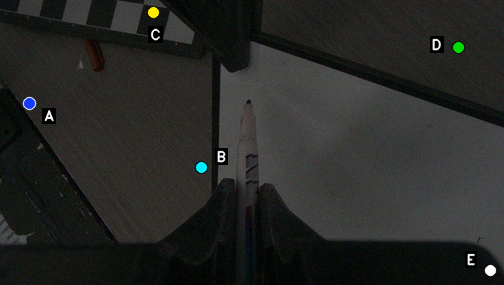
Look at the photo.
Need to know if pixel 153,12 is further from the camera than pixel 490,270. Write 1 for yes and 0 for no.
1

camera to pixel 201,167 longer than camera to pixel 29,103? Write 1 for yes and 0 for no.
0

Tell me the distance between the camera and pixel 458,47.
316 millimeters.

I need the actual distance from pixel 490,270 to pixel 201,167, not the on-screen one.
344 millimeters.

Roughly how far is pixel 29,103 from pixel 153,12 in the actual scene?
214 millimeters.

